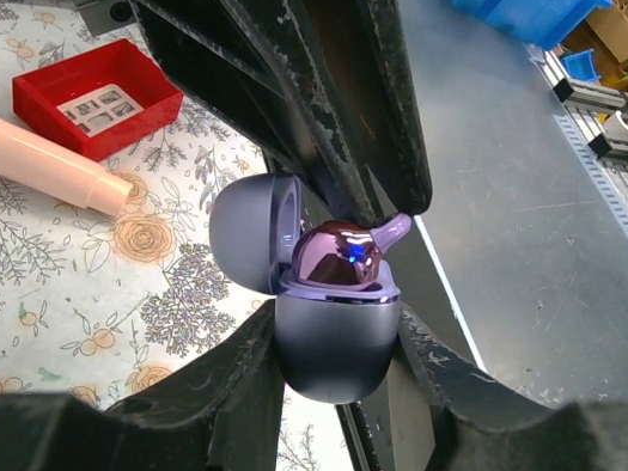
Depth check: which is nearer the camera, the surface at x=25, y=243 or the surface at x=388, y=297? The surface at x=388, y=297, it seems.
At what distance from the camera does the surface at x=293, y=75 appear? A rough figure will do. Approximately 4 inches.
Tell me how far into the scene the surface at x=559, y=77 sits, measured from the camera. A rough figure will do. Estimated at 32 inches.
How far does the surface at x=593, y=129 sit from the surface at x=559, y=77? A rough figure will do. Just about 4 inches.
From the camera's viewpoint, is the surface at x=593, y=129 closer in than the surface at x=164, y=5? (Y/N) N
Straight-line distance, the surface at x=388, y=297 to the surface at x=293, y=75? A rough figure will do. The distance is about 2 inches.
